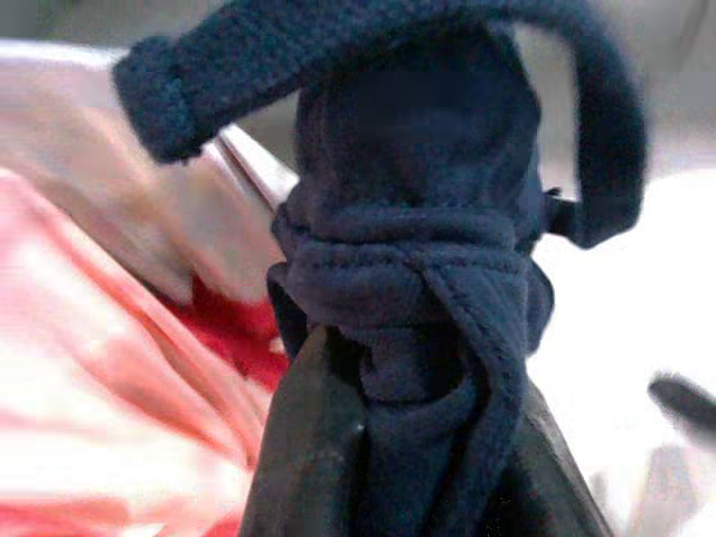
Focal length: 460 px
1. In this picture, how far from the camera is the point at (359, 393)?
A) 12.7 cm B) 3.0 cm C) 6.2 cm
C)
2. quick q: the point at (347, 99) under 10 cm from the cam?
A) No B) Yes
B)
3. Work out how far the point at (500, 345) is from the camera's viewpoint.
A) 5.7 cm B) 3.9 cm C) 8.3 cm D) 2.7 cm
A)
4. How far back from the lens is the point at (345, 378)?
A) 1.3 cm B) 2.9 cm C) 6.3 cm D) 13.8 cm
C)
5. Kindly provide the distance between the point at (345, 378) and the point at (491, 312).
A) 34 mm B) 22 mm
B)
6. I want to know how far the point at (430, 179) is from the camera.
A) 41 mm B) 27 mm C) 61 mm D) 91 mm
C)
